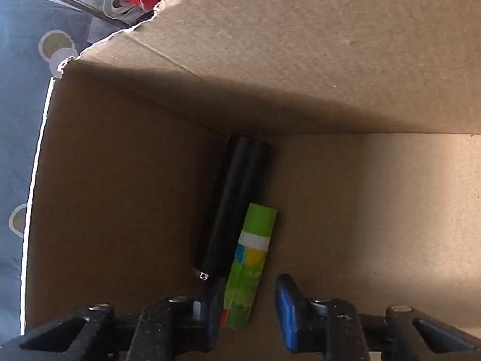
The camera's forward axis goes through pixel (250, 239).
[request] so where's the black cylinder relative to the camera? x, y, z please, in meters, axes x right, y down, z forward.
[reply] -0.006, -0.003, 0.191
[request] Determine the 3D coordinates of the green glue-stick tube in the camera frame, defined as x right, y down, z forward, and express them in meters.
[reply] 0.002, 0.031, 0.183
